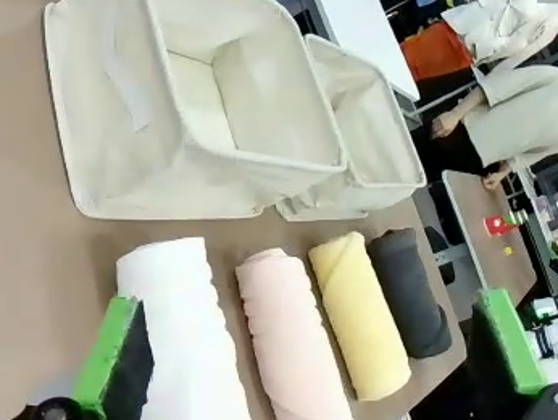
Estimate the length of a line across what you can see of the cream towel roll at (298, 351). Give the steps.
Actual span ≈ 7.4 cm
Endpoints: (258, 364), (329, 342)
Span in pixels = √((329 − 258)² + (364 − 342)²) = 74 px
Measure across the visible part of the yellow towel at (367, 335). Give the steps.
Actual span ≈ 20.7 cm
Endpoints: (332, 241), (389, 394)
Span in pixels = √((389 − 332)² + (394 − 241)²) = 163 px
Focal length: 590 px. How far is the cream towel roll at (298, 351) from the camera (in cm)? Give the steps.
Depth = focal length × actual span ÷ span in pixels = 590 × 7.4 ÷ 74 = 59.0 cm
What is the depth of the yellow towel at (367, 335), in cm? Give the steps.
Depth = focal length × actual span ÷ span in pixels = 590 × 20.7 ÷ 163 = 74.9 cm
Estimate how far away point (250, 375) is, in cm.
55.4
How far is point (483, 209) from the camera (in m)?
2.253
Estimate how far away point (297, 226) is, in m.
0.762
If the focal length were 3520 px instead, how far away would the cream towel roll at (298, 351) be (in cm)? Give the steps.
Depth = focal length × actual span ÷ span in pixels = 3520 × 7.4 ÷ 74 = 352.0 cm
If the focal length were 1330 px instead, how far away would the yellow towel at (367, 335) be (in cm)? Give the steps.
Depth = focal length × actual span ÷ span in pixels = 1330 × 20.7 ÷ 163 = 168.9 cm
